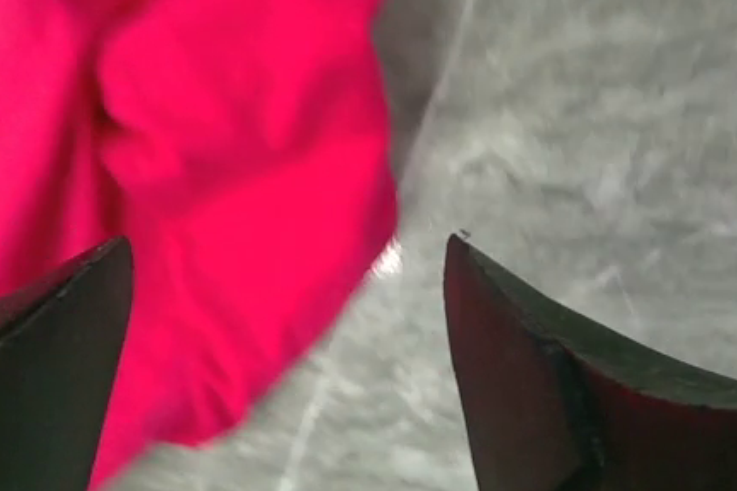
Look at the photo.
How far is the cloth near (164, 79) in front of your fingers, counting only the direction they point? Round it. Don't use digits.
Answer: Three inches
How big is the sideways gap from the hand to the cloth, and which way? Round it. Don't use digits.
Answer: Left: two inches
